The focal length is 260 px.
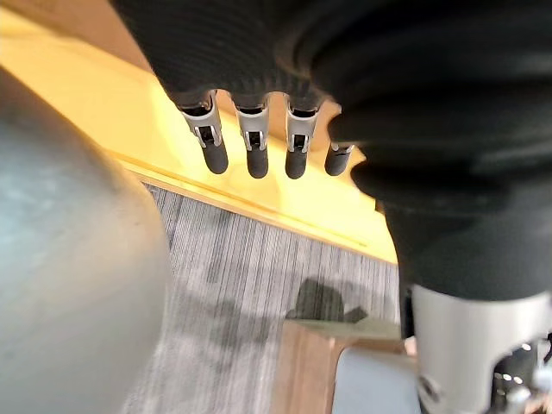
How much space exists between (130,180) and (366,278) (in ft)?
2.999

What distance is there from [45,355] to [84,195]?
4.5 cm

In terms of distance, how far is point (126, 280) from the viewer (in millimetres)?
90

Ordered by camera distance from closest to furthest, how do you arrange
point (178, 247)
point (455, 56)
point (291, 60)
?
point (455, 56)
point (291, 60)
point (178, 247)

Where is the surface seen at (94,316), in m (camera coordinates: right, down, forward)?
(-0.058, 0.031, 0.080)

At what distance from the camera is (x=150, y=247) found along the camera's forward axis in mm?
105

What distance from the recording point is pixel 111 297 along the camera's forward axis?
8.5 cm

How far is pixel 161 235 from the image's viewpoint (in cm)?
12.7

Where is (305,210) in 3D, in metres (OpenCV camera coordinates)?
(0.049, -0.010, 0.549)

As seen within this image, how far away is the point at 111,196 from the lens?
90mm

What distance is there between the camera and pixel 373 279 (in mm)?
949

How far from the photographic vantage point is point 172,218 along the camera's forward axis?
1.796 feet

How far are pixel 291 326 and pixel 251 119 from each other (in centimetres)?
67.4

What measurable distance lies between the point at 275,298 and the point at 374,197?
2.174 ft

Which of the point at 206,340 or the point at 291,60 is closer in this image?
the point at 291,60

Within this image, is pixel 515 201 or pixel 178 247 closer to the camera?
pixel 515 201

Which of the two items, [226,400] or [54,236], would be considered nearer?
[54,236]

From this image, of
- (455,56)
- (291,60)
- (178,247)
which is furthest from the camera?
(178,247)

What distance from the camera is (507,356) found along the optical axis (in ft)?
0.170

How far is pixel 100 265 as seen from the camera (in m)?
0.081

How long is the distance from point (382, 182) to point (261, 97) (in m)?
0.058

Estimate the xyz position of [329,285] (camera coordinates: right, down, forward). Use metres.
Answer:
(0.148, 0.220, 0.812)

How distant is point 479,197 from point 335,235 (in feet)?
1.888
